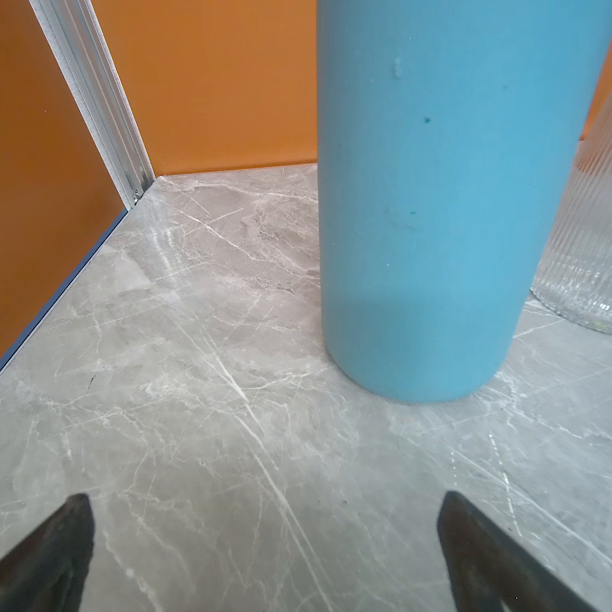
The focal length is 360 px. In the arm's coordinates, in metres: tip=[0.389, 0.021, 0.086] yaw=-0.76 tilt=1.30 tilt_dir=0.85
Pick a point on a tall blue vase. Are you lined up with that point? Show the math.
Tall blue vase: pixel (457, 86)
Where the gripper would land if lowered vertically: (292, 588)
Offset right in the picture ≈ 0.062 m
Offset up in the picture ≈ 0.068 m
Picture right, in the arm's axes = (cos(yaw), sin(yaw)) = (cos(-0.76), sin(-0.76)) = (0.725, -0.689)
Picture up, in the arm's axes = (-sin(yaw), cos(yaw)) = (0.689, 0.725)
Move = offset right * picture right + offset up * picture up = 0.062 * (0.725, -0.689) + 0.068 * (0.689, 0.725) = (0.092, 0.007) m
Target = tip + move = (0.389, 0.021) + (0.092, 0.007) = (0.481, 0.028) m
Distance to move = sqrt(0.092^2 + 0.007^2) = 0.092 m
Lined up (within 0.02 m)? 0.092 >= 0.02, so no
